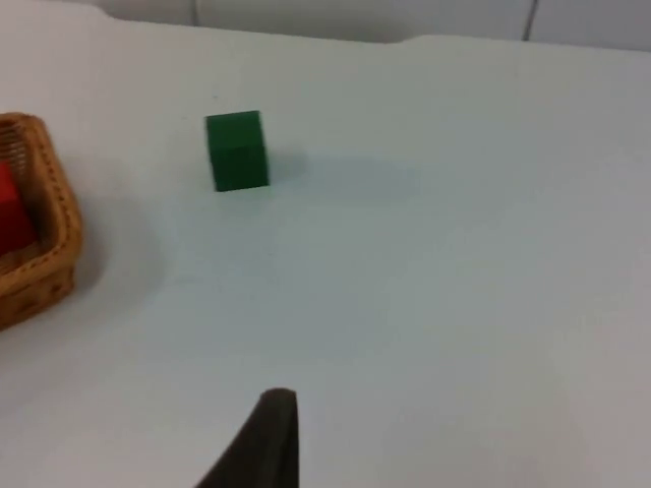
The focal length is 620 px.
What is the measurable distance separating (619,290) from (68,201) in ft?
1.399

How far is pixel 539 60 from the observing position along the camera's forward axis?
0.696m

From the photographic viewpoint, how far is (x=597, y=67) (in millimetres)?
684

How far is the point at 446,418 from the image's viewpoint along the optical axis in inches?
16.50

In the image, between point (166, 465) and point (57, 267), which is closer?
point (166, 465)

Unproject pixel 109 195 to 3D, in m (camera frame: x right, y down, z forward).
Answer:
(-0.195, -0.060, 0.565)

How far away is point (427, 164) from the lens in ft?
1.925

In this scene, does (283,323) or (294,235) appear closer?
(283,323)

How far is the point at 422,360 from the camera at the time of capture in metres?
0.449

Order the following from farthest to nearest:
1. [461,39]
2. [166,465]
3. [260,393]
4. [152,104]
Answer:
[461,39], [152,104], [260,393], [166,465]

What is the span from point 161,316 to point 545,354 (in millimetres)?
287

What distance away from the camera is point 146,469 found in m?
0.401

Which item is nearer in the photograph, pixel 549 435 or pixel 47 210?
pixel 549 435

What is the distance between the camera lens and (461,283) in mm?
494

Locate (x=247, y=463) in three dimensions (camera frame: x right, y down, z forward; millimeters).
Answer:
(-11, 28, 88)

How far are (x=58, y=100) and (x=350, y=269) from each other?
1.261ft

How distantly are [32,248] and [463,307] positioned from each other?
1.147ft

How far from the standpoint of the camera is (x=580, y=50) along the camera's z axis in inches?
27.83

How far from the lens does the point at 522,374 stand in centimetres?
44.0

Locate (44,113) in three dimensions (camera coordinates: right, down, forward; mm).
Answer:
(-289, -153, 646)

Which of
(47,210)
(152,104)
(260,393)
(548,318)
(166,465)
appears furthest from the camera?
(152,104)

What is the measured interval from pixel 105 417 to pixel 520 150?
433mm

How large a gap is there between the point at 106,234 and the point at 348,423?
269 mm
